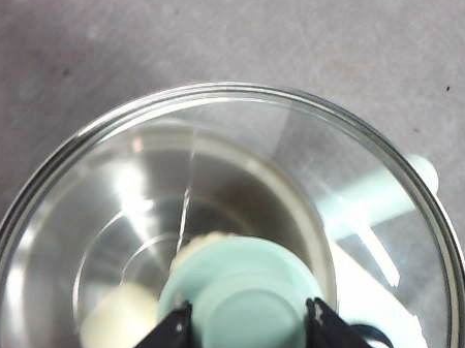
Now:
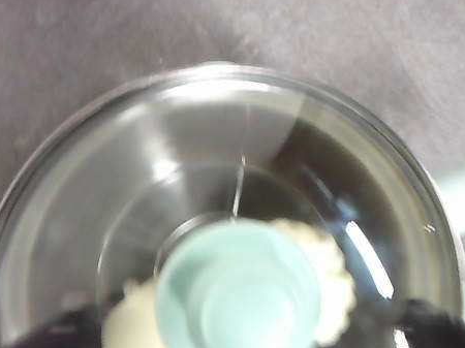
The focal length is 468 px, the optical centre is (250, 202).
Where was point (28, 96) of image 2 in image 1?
[13, 157]
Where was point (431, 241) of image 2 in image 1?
[316, 232]
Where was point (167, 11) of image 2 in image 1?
[126, 83]
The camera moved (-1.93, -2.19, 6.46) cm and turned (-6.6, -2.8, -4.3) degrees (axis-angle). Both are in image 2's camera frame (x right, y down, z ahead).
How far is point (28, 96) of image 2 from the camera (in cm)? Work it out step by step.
Same point in image 1: (13, 157)
Lens distortion: small
Without the rotation = (13, 157) rotated by (6.6, 2.8, 4.3) degrees = (43, 87)
Disparity in x = 43 - 28 = 15 px
Pixels from centre = 43 - 250 = -207 px
Depth = (focal length * move right - pixels from centre * move ahead) / disparity = (468 * (-1.93) - (-207) * 6.46) / 15 = (-903.24 - (-1337.22)) / 15 = 433.98 / 15 = 28.9 cm
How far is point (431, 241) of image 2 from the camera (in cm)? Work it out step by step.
Same point in image 1: (316, 232)
Lens distortion: small
Without the rotation = (316, 232) rotated by (6.6, 2.8, 4.3) degrees = (339, 184)
Disparity in x = 339 - 431 = -92 px
Pixels from centre = 339 - 250 = 89 px
Depth = (focal length * move right - pixels from centre * move ahead) / disparity = (468 * (-1.93) - 89 * 6.46) / (-92) = (-903.24 - 574.94) / (-92) = -1478.18 / (-92) = 16.1 cm
